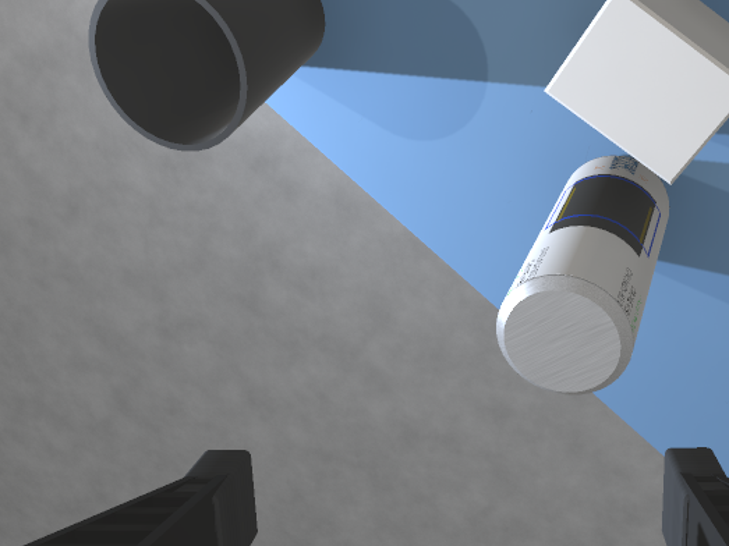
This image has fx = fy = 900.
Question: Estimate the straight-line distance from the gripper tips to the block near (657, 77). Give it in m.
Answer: 0.237 m

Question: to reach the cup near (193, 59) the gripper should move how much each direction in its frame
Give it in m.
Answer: left: 0.141 m, then up: 0.080 m, then forward: 0.295 m

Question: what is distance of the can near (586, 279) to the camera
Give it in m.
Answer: 0.328 m

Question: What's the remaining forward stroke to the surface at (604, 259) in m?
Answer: 0.197 m

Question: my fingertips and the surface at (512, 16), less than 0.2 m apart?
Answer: nope

